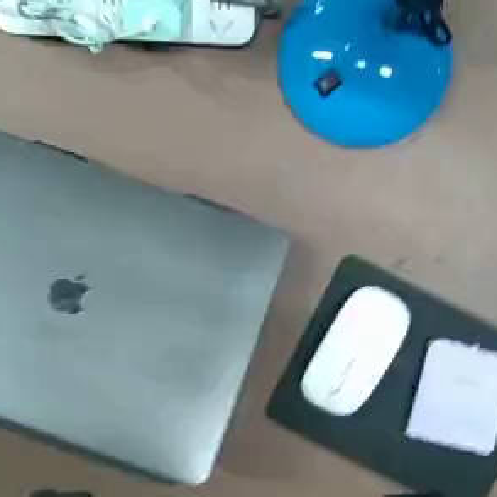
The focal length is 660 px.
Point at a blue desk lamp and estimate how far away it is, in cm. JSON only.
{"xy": [365, 58], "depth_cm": 51.6}
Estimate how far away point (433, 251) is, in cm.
54.7
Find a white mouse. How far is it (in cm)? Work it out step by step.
Location: (362, 344)
Endpoints: (321, 409), (391, 293)
Size in the image = √((391 − 321)² + (409 − 293)²) = 135 px
Real size ≈ 11.4 cm
Depth = focal length × real size / size in the image = 660 × 11.4 / 135 = 55.7 cm
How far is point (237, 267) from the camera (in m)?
0.520
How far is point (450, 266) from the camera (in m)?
0.547
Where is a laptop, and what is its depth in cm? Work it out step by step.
Location: (65, 298)
Endpoints: (16, 425), (106, 168)
Size in the image = √((106 − 16)² + (425 − 168)²) = 272 px
Real size ≈ 21.3 cm
Depth = focal length × real size / size in the image = 660 × 21.3 / 272 = 51.7 cm
